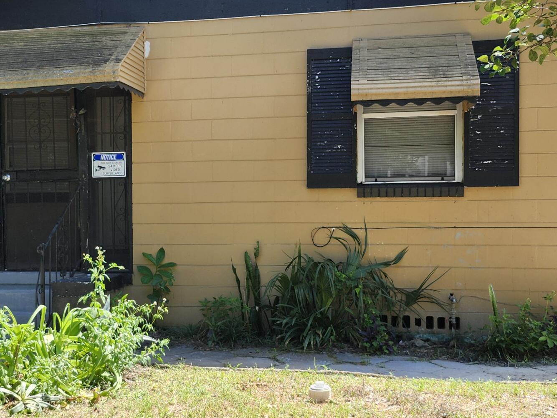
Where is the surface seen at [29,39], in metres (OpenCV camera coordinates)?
(-2.78, -1.90, 8.00)

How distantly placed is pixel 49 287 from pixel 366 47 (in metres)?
4.02

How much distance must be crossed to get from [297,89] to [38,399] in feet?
14.9

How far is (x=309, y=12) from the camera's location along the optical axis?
26.5ft

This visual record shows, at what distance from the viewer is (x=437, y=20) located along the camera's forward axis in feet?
26.1

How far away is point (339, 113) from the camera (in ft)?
25.8

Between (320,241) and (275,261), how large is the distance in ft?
1.67

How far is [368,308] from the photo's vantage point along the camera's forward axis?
24.7 feet

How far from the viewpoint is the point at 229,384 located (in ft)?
18.3

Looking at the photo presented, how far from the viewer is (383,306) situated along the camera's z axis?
25.5ft

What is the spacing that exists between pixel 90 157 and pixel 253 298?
2.43 metres

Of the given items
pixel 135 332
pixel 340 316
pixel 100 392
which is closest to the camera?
pixel 100 392

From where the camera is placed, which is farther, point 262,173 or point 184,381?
point 262,173

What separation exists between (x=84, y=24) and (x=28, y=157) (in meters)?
1.72

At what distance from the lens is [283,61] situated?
26.4 ft

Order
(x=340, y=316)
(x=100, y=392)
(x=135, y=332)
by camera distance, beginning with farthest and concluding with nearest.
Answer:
(x=340, y=316) > (x=135, y=332) > (x=100, y=392)

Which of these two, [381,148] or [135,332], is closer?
[135,332]

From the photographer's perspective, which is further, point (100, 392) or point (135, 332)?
point (135, 332)

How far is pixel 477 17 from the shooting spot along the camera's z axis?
25.9 ft

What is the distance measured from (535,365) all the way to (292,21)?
13.6ft

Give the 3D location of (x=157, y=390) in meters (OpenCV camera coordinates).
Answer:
(-0.88, 1.31, 5.28)

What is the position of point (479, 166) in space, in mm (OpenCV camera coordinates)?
(1956, -423, 7776)

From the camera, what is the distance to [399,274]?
7901 mm
